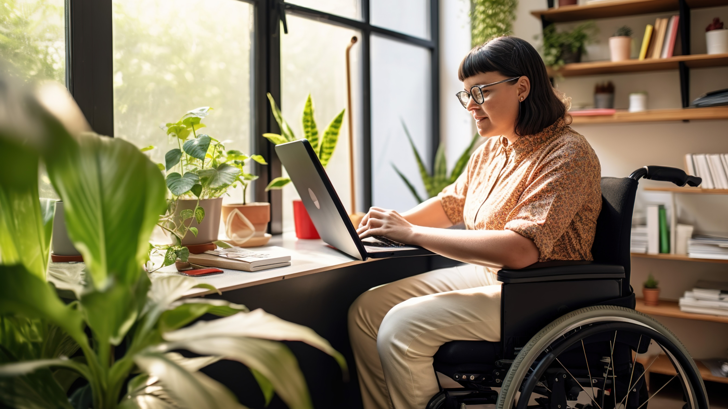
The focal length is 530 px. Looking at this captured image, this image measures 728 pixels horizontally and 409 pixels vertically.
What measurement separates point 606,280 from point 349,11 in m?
1.87

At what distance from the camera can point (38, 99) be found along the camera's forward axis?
0.66 meters

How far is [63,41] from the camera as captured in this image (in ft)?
5.13

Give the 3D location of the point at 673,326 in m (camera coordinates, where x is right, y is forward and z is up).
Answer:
(1.64, 2.81, -0.65)

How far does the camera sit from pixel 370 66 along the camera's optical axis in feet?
9.14

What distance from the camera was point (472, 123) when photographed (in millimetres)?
3119

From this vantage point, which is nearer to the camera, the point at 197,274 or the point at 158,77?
the point at 197,274

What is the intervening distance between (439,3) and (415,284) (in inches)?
82.6

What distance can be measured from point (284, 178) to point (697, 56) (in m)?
2.01

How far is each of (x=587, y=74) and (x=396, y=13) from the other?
1111 millimetres

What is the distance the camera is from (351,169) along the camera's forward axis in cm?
225

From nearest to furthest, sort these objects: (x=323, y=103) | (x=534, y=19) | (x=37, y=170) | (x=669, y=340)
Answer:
(x=37, y=170) < (x=669, y=340) < (x=323, y=103) < (x=534, y=19)

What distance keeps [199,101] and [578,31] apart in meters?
2.01

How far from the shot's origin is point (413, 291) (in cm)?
177

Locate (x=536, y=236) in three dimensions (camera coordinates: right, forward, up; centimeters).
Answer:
(44, 134, -8)

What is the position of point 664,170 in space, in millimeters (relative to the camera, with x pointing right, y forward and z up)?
(858, 1515, 97)

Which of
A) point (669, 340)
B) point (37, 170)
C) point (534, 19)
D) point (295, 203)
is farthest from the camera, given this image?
point (534, 19)

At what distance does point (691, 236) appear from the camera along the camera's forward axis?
257cm

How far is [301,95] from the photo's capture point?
7.96ft

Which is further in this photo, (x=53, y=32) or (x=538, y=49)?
(x=538, y=49)

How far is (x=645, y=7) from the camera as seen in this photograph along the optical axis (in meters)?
2.67

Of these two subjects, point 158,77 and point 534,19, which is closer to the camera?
point 158,77

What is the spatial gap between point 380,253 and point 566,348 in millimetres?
523
